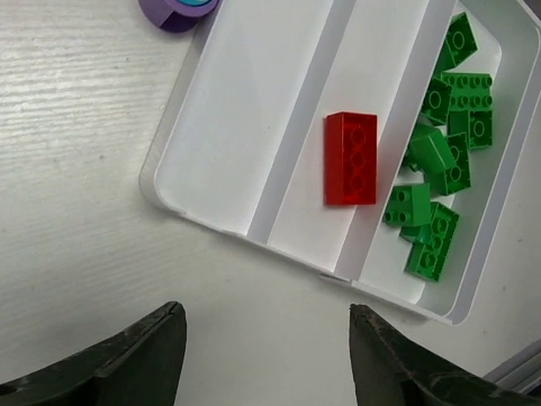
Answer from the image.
Query: Measured side to side, is the red lego at pixel (351, 133) larger than 1.6 cm?
Result: yes
Query: Given the red lego at pixel (351, 133) and the purple lego at pixel (173, 11), return the one farther from the camera.
Result: the red lego
Query: How long is it, the red lego at pixel (351, 133)?
Result: about 6.4 cm
